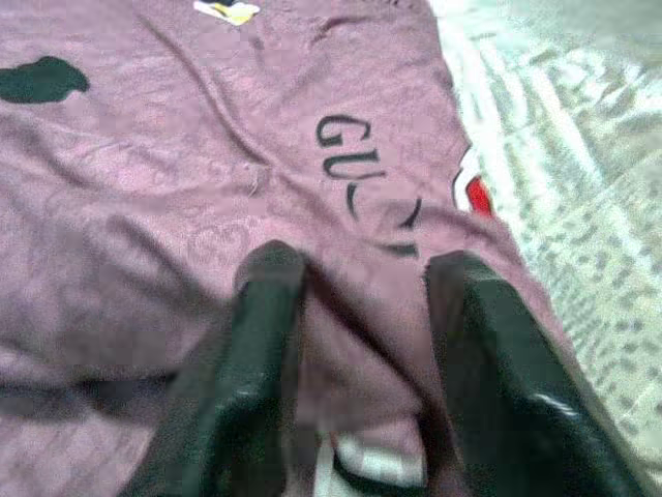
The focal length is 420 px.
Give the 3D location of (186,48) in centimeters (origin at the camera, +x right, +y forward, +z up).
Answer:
(-15.2, 43.6, 20.7)

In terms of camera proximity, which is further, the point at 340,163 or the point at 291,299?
the point at 340,163

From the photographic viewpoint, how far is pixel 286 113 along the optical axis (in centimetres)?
35.2

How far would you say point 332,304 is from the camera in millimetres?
104

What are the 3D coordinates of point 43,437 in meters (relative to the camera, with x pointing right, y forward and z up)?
(-0.107, 0.156, -0.071)

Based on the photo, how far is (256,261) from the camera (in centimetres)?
9.3

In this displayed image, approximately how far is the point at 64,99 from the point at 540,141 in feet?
1.386

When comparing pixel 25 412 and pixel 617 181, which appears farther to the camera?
pixel 617 181

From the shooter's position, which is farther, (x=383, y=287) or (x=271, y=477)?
(x=383, y=287)

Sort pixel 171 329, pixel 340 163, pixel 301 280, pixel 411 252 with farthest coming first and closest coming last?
pixel 340 163
pixel 411 252
pixel 171 329
pixel 301 280

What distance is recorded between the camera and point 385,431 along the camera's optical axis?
11.1cm

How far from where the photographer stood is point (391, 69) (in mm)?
405

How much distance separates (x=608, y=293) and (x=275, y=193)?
0.717ft

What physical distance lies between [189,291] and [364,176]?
199 mm

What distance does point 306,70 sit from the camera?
16.10 inches

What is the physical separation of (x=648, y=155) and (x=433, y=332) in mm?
404

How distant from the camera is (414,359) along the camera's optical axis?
104 mm

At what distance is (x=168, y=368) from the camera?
0.133 m

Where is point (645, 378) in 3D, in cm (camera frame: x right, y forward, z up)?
(16.7, 22.3, -7.0)

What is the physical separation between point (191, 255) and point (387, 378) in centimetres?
6.1

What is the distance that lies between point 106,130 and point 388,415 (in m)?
0.309

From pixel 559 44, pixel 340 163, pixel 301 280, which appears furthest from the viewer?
pixel 559 44

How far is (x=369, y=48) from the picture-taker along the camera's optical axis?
1.500 ft
